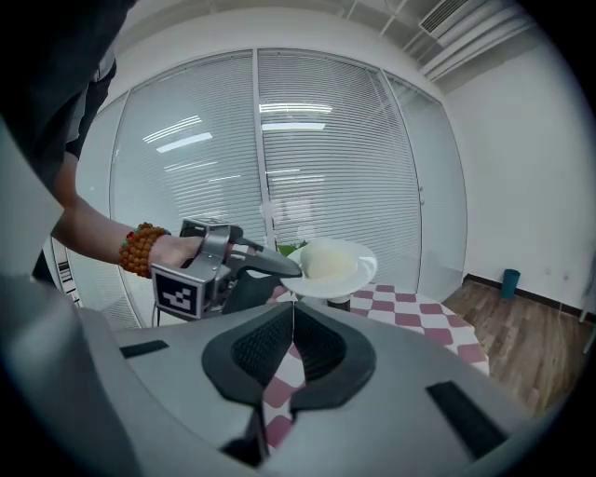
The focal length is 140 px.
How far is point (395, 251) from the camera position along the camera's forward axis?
84.3 centimetres

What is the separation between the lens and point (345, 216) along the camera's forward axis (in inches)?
29.87

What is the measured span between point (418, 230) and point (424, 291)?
580 millimetres

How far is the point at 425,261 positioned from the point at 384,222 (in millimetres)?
592

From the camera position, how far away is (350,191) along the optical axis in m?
0.751

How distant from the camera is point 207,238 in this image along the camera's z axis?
150mm

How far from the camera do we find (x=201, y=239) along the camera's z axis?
0.513 ft

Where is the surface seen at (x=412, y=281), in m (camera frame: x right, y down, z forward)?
(0.911, 0.362, 0.907)

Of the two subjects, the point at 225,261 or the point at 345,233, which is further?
the point at 345,233

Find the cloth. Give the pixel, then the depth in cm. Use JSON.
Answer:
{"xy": [410, 312], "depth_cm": 37.1}

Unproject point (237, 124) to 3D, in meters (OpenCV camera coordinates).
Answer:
(-0.325, -0.612, 0.616)

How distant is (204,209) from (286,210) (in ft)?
1.395

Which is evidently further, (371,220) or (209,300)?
(371,220)

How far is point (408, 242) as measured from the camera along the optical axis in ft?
2.815

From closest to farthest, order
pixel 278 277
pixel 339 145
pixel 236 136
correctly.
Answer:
pixel 278 277
pixel 236 136
pixel 339 145

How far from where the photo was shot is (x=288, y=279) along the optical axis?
0.637 ft

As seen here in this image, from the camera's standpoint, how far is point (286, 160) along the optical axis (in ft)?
2.231

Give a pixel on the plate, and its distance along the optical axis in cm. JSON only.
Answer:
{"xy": [353, 277], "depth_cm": 17.6}

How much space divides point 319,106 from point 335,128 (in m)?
0.175
